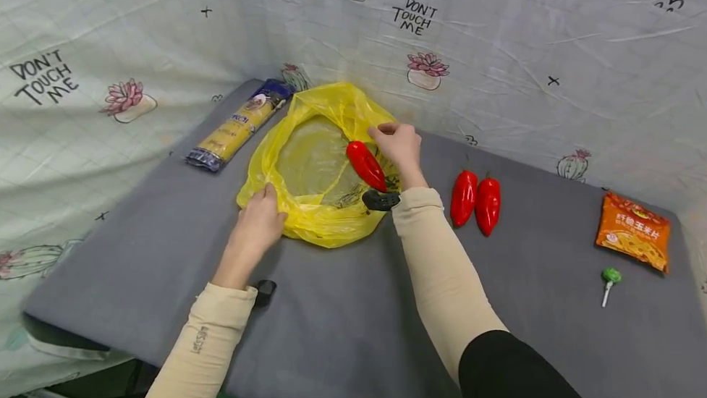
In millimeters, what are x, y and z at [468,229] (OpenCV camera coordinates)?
(212, 61, 620)

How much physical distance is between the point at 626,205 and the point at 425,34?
55.7cm

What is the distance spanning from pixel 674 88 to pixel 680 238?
36.3cm

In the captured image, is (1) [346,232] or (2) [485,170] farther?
(2) [485,170]

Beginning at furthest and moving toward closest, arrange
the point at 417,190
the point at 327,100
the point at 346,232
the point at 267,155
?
the point at 327,100, the point at 267,155, the point at 346,232, the point at 417,190

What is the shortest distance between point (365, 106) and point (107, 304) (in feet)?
1.755

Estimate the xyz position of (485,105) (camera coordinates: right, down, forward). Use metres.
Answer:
(0.261, -0.204, 0.646)

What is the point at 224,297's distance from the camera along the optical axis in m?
0.416

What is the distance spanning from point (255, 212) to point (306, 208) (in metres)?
0.121

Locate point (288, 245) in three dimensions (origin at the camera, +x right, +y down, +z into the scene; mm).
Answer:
(-105, 84, 568)

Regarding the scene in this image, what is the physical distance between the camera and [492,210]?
620mm

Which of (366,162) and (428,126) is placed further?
(428,126)

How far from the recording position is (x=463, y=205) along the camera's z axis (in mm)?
625

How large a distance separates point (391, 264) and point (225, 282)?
261 mm

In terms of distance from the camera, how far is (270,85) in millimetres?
719

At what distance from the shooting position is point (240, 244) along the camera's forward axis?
0.449m

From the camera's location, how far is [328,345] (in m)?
0.492

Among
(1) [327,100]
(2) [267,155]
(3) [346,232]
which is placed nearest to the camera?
(3) [346,232]

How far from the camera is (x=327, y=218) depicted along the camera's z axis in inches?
22.67

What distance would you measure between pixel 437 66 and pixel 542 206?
372mm

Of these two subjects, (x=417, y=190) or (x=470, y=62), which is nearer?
(x=417, y=190)

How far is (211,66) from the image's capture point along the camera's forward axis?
0.639 metres

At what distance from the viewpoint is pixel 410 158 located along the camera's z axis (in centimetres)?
50.1
